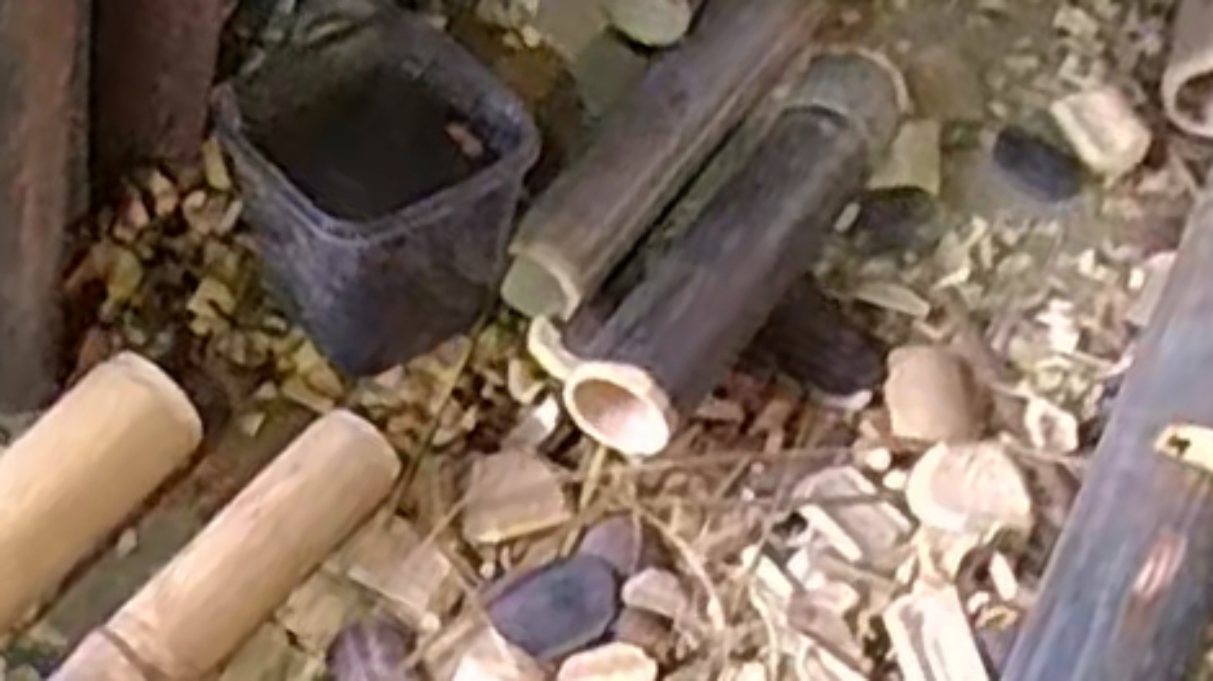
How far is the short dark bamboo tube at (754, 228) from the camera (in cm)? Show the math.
Edge pixels: (888, 60), (588, 437)
True size ≈ 23.9 cm
Size in pixels = sqrt((888 - 588)^2 + (437 - 60)^2) = 482 px
Focal length ≈ 1640 px
Distance from the camera = focal length * true size / size in pixels = 1640 * 23.9 / 482 = 81.3 cm
